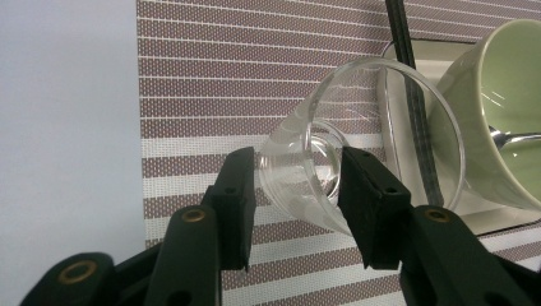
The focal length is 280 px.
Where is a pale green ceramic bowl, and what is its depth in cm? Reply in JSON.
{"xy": [489, 86], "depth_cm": 20.9}
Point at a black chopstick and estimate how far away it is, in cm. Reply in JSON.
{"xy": [406, 52], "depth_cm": 20.0}
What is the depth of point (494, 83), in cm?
20.8
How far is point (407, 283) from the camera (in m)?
0.07
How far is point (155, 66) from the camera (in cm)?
16.7
